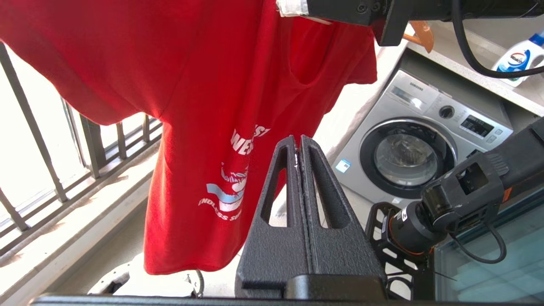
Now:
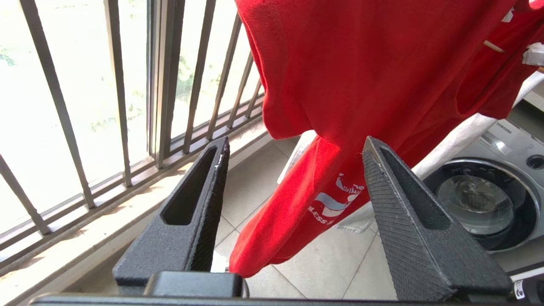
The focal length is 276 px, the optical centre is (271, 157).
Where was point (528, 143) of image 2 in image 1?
[437, 97]
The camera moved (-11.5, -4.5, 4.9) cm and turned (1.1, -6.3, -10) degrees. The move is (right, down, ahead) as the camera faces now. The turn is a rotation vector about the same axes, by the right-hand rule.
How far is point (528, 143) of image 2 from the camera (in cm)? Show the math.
Same point in image 1: (437, 97)
Lens distortion: small
Corrected for the turn = (437, 97) rotated by (-1.1, 6.3, 10) degrees = (489, 133)
Shift in x = 489 - 528 = -39 px
Pixels from centre = 489 - 271 = 218 px
Depth = (focal length × move right - pixels from centre × move ahead) / shift = (276 × (-11.5) - 218 × 4.9) / (-39) = (-3174 - 1068.2) / (-39) = -4242.2 / (-39) = 108.8 cm
